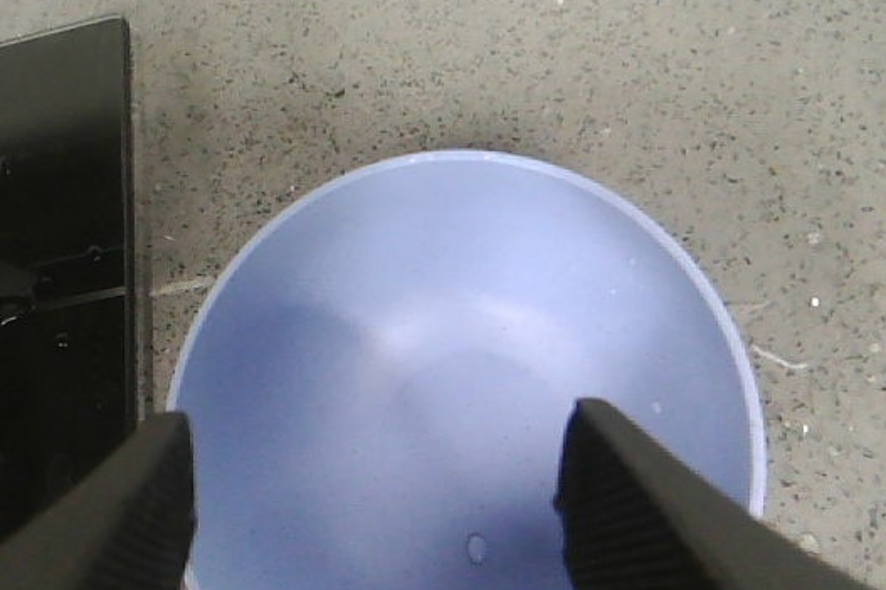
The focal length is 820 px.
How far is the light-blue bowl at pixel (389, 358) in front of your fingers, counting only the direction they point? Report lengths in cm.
about 15.0 cm

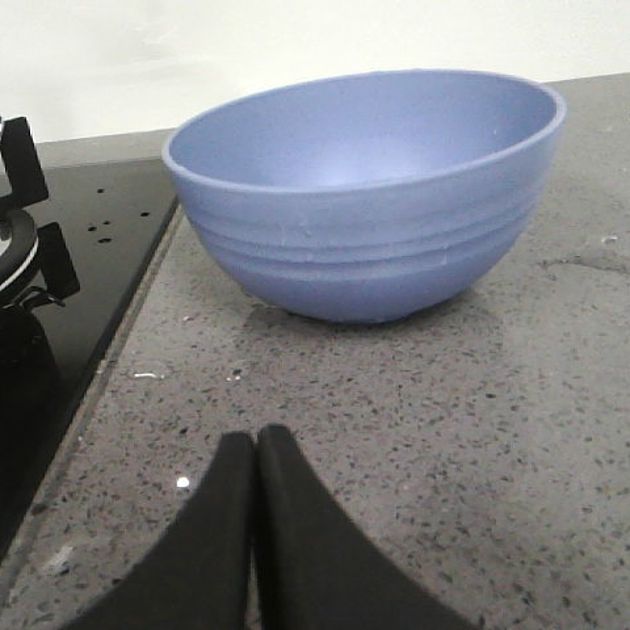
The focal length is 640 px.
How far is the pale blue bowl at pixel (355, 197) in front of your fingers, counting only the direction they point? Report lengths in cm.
about 8.5 cm

